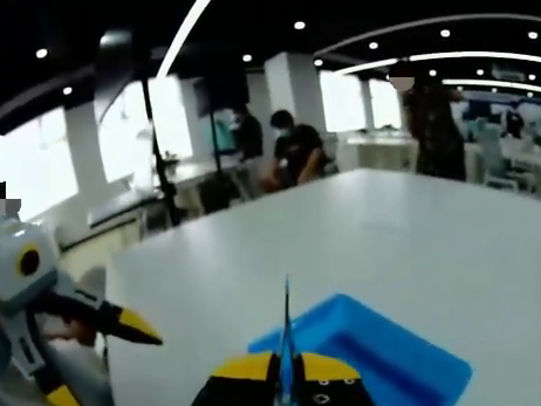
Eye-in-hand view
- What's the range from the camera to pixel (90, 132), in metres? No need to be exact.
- Approximately 3.2 metres.
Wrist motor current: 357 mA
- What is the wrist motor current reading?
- The wrist motor current is 357 mA.
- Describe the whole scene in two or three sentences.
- A robot gripper with black and yellow fingers reaches over a white table that has a blue tray on it, and another robot arm is visible at the left. Behind the table is a large room with a dark ceiling, bright lights and windows. Several people are in the background, some seated and some standing.
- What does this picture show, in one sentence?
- It shows a robot gripper's view across a white tabletop with a blue tray, with people in an office-like room beyond.
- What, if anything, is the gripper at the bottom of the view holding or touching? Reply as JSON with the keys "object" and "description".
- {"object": "unidentified thin item", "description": "a thin, pointed, bluish upright shape between the yellow-tipped fingers"}
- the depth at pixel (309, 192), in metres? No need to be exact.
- Approximately 0.9 metres.
